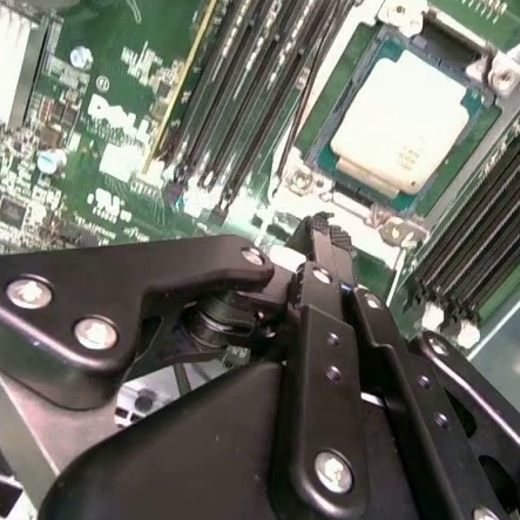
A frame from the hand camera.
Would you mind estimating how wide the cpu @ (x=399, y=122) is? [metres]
Around 0.04 m across.

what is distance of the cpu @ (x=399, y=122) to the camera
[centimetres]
18 cm from the camera.

